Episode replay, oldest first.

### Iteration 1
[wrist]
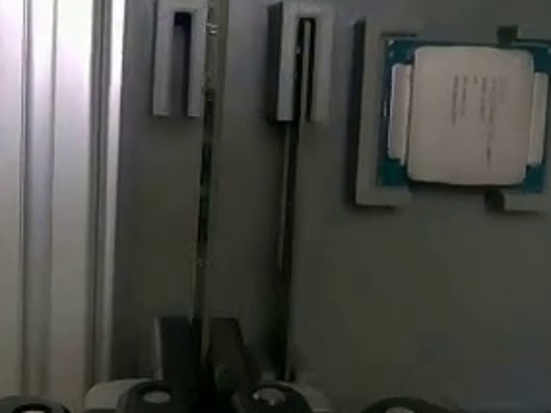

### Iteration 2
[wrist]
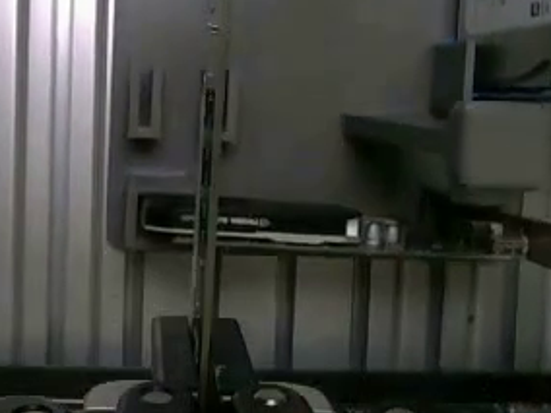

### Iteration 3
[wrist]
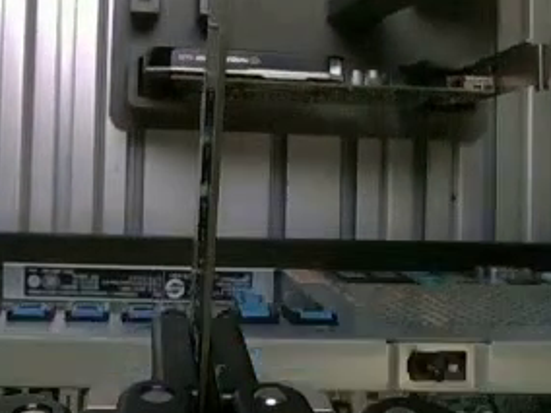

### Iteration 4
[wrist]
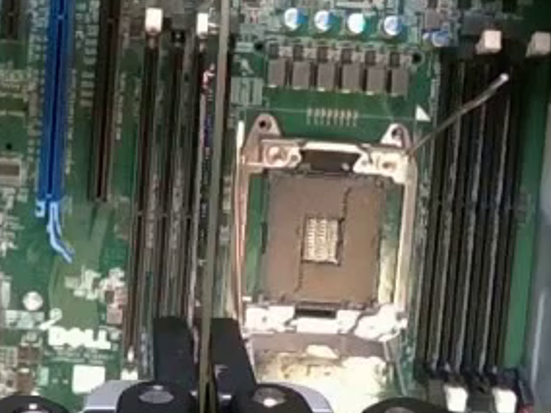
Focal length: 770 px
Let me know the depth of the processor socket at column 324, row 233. roughly 336 millimetres
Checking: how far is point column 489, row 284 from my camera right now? roughly 352 millimetres
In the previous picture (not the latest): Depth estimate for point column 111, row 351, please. roughly 249 millimetres
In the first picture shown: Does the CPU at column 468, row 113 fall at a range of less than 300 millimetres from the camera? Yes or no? yes
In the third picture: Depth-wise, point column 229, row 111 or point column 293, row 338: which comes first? point column 293, row 338
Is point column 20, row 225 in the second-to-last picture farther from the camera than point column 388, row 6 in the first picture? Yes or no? yes
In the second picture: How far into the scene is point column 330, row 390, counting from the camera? roughly 407 millimetres
